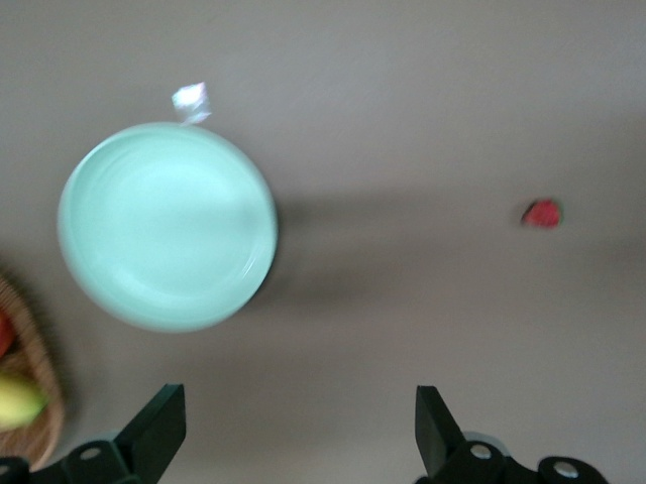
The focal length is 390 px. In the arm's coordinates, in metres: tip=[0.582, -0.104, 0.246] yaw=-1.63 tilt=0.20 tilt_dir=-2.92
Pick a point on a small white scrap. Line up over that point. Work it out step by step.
Small white scrap: at (190, 102)
Spot straight below the gripper: (301, 239)
Error right in the image ≈ -0.098 m
Error up in the image ≈ 0.135 m
Image right, in the arm's axes = (cos(yaw), sin(yaw)) = (cos(-1.63), sin(-1.63)) = (-0.059, -0.998)
Image up, in the arm's axes = (-sin(yaw), cos(yaw)) = (0.998, -0.059)
Move = error right × image right + error up × image up = -0.098 × (-0.059, -0.998) + 0.135 × (0.998, -0.059) = (0.141, 0.090) m
Goal = tip + move = (0.582, -0.104) + (0.141, 0.090) = (0.723, -0.014) m
Distance to move = √(0.141² + 0.090²) = 0.167 m
Lined up to begin with (within 0.02 m)? 0.167 ≥ 0.02, so no
